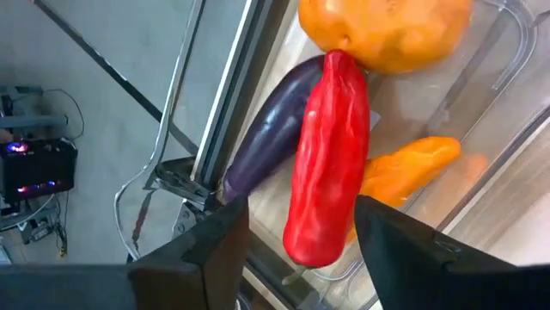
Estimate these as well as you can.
How far past the fingertips, in the pointing direction, is the red pepper at x=329, y=164? Reply in plain English. The remaining forward travel before the fingers are even with the red pepper at x=329, y=164 is 0.044 m.
What is the two-direction offset between the gripper axis and the red pepper at x=329, y=164? Reply in plain English. The planar move that aligns the end effector with the red pepper at x=329, y=164 is 0.018 m to the right and 0.001 m up.
